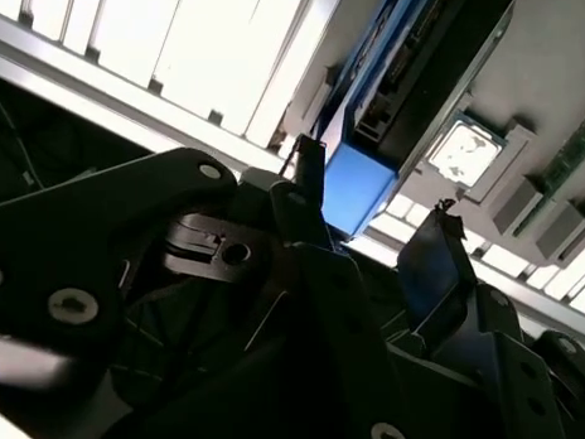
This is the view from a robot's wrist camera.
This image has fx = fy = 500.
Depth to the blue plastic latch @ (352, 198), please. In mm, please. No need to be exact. 156 millimetres
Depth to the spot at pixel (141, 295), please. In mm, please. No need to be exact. 97 millimetres
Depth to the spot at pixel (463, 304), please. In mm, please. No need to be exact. 117 millimetres
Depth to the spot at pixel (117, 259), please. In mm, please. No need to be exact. 83 millimetres
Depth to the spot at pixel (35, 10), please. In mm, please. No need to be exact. 294 millimetres
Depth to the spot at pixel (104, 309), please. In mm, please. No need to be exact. 68 millimetres
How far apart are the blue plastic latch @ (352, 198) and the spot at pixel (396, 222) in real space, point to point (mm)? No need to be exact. 184 millimetres
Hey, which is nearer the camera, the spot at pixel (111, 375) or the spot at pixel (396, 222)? the spot at pixel (111, 375)
